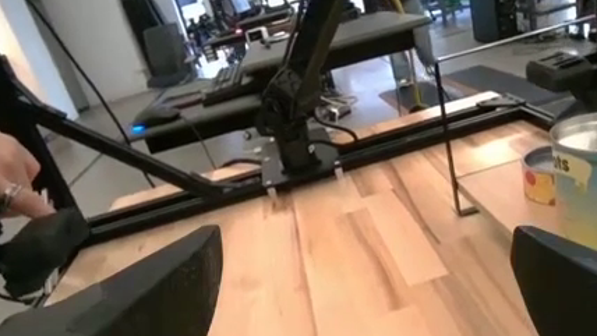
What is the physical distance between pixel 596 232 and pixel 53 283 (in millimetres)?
637

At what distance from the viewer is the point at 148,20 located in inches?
188.08

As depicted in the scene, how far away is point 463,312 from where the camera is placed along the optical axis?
14.78 inches

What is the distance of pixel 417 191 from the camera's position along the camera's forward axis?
59.2cm

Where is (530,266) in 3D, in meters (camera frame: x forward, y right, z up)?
(0.096, 0.051, -0.022)

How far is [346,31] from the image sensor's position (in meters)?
1.19

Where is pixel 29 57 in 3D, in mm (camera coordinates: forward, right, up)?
(4808, -2741, 1131)

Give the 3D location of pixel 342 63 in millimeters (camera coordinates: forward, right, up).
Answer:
(1101, 109, 255)

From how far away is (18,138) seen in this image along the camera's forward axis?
64.3cm

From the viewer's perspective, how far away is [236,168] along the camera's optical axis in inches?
32.86

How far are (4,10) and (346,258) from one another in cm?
540.2

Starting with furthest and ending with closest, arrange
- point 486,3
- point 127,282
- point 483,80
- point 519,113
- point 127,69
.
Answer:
1. point 127,69
2. point 486,3
3. point 483,80
4. point 519,113
5. point 127,282

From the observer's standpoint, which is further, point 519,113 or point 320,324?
point 519,113

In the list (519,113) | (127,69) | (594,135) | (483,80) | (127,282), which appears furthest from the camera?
(127,69)

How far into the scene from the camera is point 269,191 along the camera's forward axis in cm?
69.5

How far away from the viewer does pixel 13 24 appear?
4738 mm

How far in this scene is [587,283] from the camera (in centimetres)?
7.7

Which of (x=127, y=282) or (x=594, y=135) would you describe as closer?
(x=127, y=282)

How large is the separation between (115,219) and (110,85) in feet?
15.52

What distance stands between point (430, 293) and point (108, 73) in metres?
5.19

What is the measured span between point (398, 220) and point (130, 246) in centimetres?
39.6

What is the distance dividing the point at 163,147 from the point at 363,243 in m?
0.70

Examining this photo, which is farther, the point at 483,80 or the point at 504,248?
the point at 483,80
